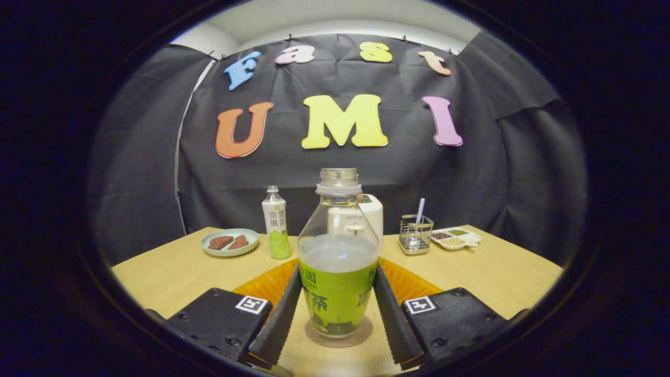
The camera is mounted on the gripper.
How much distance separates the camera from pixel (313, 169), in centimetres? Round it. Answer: 60 centimetres from the camera.
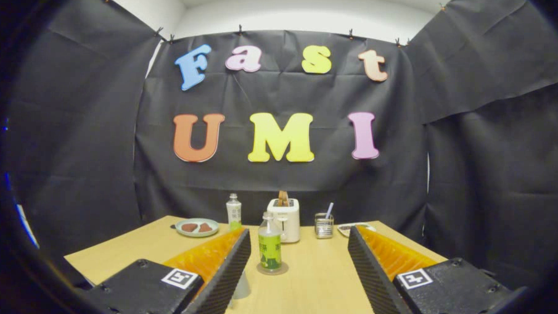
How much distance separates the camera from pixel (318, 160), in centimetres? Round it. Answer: 99 centimetres from the camera.
